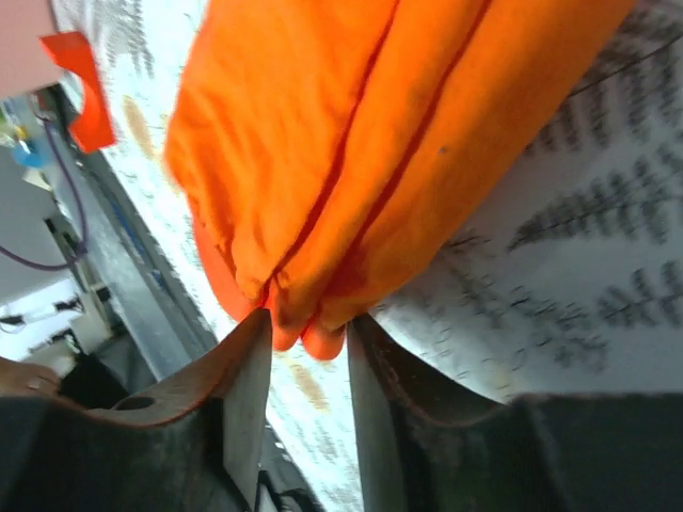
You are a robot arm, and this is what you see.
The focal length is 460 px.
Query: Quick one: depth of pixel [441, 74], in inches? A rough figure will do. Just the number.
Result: 3
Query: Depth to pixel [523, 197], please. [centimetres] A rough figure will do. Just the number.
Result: 10
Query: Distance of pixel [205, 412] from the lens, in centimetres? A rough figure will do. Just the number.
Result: 7
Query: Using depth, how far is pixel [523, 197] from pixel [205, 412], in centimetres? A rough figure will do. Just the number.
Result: 7
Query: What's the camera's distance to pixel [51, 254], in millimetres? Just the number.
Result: 2076
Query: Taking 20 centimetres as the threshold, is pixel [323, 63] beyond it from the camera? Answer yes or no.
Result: No
